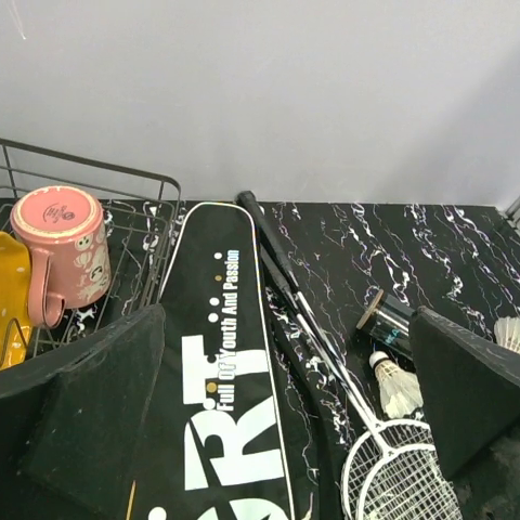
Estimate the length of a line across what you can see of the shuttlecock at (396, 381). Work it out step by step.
Physical span: about 7.2 cm
Edge pixels: (390, 360), (406, 415)
Span in the image = sqrt((406 - 390)^2 + (415 - 360)^2) = 57 px
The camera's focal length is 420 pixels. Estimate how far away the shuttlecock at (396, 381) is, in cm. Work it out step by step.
Depth = focal length * physical span / span in the image = 420 * 7.2 / 57 = 53.1 cm
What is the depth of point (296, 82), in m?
0.59
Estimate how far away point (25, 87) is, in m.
0.49
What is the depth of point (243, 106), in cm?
59.2
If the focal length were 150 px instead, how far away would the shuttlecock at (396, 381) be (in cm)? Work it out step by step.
Depth = focal length * physical span / span in the image = 150 * 7.2 / 57 = 18.9 cm
